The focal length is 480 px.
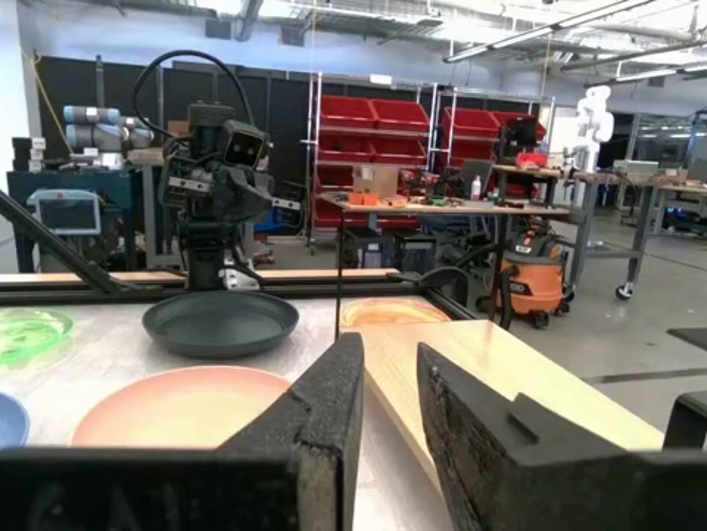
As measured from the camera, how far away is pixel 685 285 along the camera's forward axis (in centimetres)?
390.6

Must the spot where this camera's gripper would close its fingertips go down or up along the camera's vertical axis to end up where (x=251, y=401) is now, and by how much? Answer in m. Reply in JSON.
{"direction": "down", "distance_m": 0.106}

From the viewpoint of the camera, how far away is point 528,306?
2.91 metres

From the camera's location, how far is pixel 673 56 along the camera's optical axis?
5088 millimetres

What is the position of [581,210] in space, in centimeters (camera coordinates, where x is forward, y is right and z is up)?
(334.4, 156.3, 38.0)

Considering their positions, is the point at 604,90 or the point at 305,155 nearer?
the point at 604,90

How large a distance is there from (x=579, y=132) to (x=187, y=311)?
3.32m

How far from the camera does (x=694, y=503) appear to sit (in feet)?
0.12

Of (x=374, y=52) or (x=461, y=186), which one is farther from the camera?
(x=374, y=52)

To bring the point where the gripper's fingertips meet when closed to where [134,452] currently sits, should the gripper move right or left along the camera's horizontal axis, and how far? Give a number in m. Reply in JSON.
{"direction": "left", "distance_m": 0.023}

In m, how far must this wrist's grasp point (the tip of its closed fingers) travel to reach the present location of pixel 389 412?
0.29

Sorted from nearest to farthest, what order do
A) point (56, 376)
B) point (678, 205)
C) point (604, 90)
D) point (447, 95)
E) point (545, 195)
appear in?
point (56, 376) < point (604, 90) < point (545, 195) < point (447, 95) < point (678, 205)

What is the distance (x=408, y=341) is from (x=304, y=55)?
485.3 cm

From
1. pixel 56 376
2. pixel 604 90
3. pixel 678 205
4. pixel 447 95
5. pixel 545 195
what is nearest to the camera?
pixel 56 376

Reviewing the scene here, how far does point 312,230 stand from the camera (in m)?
4.03

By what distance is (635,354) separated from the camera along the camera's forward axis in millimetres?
2545

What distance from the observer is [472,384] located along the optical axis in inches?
3.12

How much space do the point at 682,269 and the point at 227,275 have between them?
16.044 ft

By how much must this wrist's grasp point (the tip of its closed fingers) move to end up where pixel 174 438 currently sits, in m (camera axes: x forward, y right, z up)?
(0.277, -0.154, -0.123)

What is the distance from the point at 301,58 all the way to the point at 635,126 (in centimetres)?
350.1

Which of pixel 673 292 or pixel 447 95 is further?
pixel 447 95

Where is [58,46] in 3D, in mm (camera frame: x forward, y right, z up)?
(4166, -2652, 1962)

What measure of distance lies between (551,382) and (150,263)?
102.38 inches

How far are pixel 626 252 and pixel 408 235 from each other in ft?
5.26

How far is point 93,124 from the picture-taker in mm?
2312

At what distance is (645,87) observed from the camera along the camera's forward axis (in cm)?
522.2

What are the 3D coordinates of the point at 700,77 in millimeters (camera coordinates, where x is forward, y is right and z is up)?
(5229, 3706, 2010)
